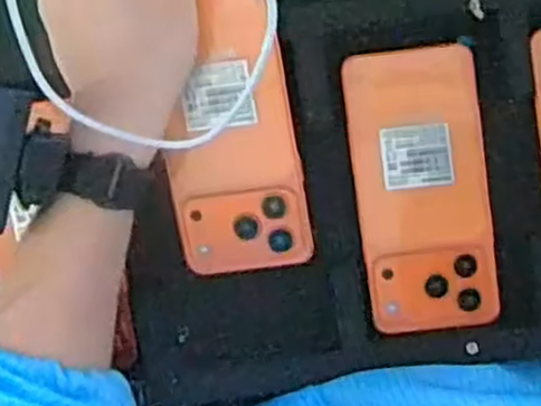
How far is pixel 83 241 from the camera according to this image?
42.4cm

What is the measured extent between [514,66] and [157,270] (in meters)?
0.239

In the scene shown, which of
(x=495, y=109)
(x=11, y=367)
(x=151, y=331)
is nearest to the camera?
(x=11, y=367)

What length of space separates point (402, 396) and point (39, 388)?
183 mm

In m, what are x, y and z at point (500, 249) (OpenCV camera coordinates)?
(0.133, 0.027, 0.454)

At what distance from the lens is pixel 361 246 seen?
470 mm

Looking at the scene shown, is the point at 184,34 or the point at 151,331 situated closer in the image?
the point at 184,34

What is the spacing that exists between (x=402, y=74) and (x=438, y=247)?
0.102 meters

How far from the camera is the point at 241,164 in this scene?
470 millimetres

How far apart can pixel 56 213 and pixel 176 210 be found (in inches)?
2.99

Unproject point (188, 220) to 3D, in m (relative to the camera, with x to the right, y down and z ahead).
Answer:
(-0.046, 0.011, 0.482)

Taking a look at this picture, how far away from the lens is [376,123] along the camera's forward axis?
464mm

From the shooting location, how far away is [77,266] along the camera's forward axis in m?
0.423

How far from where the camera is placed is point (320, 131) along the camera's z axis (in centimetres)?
46.9

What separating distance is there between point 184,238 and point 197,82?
0.092 meters

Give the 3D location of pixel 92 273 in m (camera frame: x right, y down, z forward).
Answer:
(-0.089, 0.036, 0.429)

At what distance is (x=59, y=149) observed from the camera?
0.418 meters

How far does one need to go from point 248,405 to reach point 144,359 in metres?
0.069

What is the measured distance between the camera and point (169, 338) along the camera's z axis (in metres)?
0.498

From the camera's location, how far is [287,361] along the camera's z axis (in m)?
0.484

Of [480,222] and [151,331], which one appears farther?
[151,331]

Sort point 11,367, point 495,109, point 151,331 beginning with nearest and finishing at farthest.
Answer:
1. point 11,367
2. point 495,109
3. point 151,331
